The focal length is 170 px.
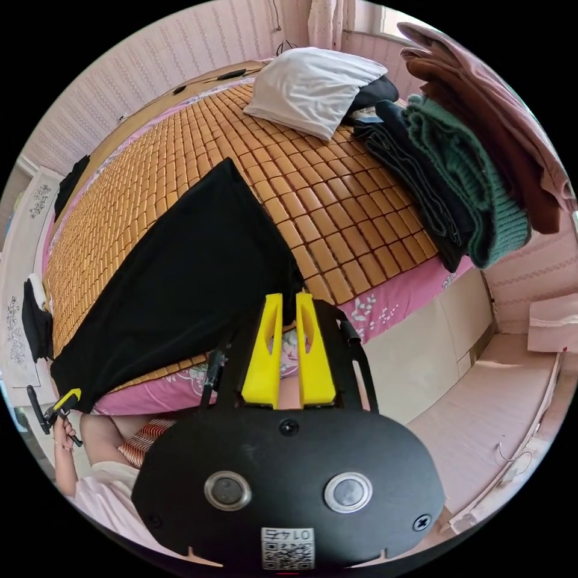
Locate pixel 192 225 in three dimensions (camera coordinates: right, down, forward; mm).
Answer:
(-128, -91, 189)

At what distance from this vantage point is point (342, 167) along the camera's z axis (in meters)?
0.197

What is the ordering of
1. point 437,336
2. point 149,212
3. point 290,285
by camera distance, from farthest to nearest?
point 437,336 > point 149,212 > point 290,285

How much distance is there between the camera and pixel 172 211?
19.0 centimetres

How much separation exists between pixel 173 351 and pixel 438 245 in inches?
14.56

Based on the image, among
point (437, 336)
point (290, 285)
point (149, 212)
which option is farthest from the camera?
point (437, 336)

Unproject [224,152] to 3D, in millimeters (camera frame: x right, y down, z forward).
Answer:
(-115, -247, 217)

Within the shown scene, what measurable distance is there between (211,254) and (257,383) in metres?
0.167

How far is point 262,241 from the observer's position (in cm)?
18.1

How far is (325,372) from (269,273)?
130 millimetres

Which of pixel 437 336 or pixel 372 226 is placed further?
pixel 437 336

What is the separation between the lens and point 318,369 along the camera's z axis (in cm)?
6.8

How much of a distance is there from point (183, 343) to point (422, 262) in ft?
1.035

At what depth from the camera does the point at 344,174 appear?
0.195 meters

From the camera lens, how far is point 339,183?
19.4 centimetres

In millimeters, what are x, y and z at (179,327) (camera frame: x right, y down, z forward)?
(-137, 39, 179)

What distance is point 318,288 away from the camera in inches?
7.00

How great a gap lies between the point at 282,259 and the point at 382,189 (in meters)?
0.177

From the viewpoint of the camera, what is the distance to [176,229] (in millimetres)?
189

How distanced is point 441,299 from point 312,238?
880 mm

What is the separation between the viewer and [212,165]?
21.3 cm

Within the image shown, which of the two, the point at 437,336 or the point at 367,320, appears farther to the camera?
the point at 437,336
